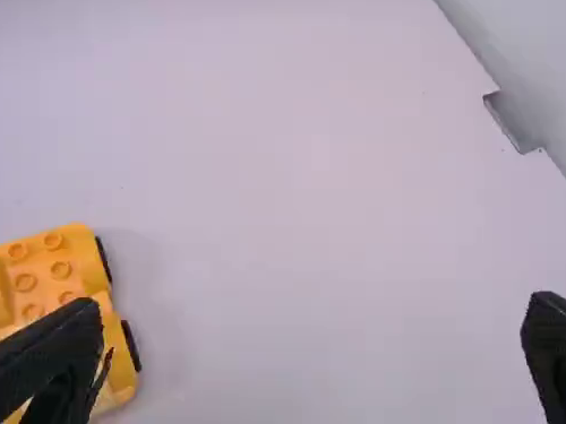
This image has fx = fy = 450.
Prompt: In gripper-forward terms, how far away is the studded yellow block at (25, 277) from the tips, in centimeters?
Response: about 9.7 cm

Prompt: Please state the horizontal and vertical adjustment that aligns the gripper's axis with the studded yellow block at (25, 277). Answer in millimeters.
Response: 142 mm left, 74 mm down

